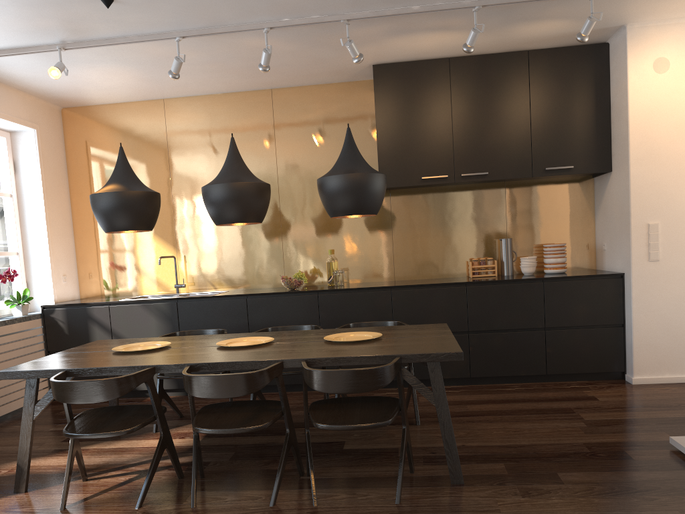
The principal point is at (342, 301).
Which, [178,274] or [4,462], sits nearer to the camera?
[4,462]

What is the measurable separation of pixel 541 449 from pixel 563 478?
44cm

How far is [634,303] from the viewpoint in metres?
4.69

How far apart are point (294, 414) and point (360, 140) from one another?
106 inches

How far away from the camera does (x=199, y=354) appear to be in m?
3.37

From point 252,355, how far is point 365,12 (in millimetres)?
2420

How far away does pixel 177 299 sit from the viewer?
5.21 m

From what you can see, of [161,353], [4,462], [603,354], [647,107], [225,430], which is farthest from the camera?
[603,354]

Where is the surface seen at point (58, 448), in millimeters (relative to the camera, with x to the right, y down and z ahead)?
(-1922, 996, 4003)

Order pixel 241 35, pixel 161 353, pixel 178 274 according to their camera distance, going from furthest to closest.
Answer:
pixel 178 274 > pixel 241 35 > pixel 161 353

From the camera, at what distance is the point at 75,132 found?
19.3ft

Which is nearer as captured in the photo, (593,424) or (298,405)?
(593,424)

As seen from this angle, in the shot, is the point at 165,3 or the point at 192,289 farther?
the point at 192,289

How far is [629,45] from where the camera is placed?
4517 mm

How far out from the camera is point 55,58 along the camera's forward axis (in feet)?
14.7

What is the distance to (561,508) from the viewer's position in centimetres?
267

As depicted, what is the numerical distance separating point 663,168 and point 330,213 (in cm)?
284

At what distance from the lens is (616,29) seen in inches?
181

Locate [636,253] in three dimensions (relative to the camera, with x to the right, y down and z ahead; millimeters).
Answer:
(2313, -379, 4654)

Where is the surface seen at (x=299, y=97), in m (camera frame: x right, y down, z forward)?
(-0.41, -1.94, 5.63)

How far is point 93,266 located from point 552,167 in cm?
448

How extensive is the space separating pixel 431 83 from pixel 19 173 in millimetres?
3843

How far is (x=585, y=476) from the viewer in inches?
118
